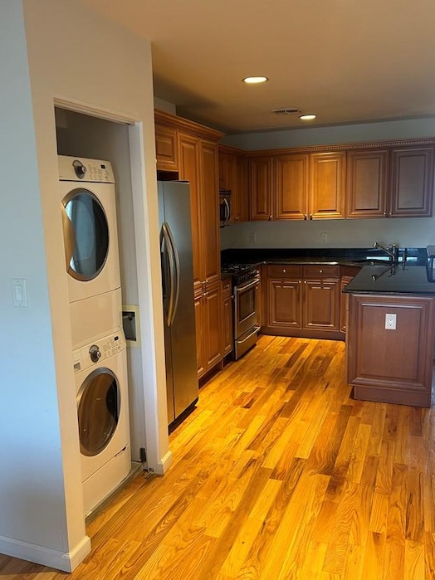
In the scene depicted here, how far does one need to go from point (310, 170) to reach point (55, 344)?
15.2 ft

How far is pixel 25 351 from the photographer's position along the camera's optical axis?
7.01 ft

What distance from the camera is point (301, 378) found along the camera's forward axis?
4.73 meters

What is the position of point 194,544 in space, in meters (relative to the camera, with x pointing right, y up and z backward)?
(-0.11, -1.23, -2.41)

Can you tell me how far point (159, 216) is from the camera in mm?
3268

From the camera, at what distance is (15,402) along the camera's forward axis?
2.20 meters

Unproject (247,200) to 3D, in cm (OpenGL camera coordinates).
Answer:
(38, 112, -636)

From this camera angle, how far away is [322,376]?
479 centimetres

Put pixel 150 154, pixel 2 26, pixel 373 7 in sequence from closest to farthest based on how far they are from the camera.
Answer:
pixel 2 26 < pixel 373 7 < pixel 150 154

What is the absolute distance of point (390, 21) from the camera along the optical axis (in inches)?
100

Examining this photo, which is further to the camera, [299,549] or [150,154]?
[150,154]

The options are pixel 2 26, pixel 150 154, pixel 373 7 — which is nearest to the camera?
pixel 2 26

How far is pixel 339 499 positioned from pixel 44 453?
1599 mm

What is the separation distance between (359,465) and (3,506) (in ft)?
6.73

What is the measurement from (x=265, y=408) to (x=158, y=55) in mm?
2665

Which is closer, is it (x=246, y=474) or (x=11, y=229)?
(x=11, y=229)

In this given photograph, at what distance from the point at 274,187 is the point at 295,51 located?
3291 mm

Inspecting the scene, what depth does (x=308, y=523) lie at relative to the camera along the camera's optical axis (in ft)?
8.39

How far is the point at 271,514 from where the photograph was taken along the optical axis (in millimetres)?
2642

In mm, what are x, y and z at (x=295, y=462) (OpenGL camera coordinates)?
(494, -1090, -3182)

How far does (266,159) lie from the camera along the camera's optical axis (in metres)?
6.20

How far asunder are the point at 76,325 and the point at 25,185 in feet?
2.46

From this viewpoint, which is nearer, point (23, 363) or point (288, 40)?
point (23, 363)
